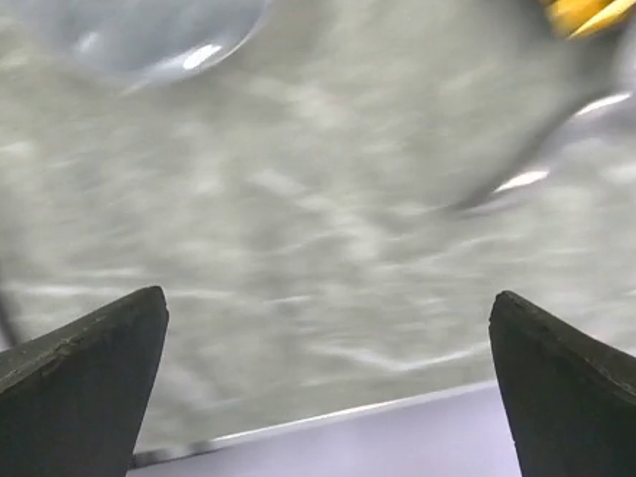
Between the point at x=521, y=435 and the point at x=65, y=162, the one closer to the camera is the point at x=521, y=435.
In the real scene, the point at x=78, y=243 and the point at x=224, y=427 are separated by 6.5 inches, point to point.
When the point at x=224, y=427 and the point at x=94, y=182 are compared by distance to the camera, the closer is the point at x=94, y=182.
